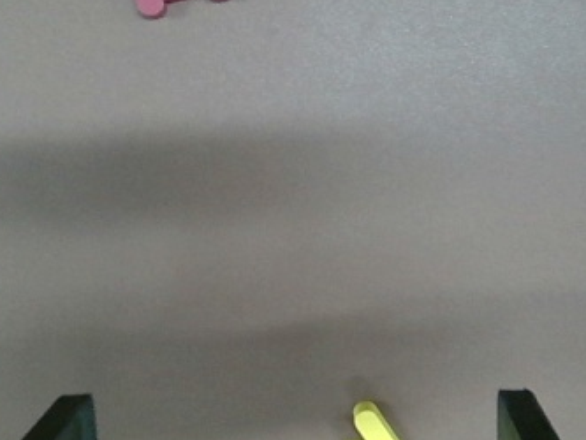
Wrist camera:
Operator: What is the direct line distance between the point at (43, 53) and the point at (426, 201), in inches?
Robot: 5.4in
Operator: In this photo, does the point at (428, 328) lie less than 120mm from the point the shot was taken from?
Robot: no
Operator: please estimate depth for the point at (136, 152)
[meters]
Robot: 0.234m
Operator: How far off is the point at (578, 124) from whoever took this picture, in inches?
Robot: 8.9in
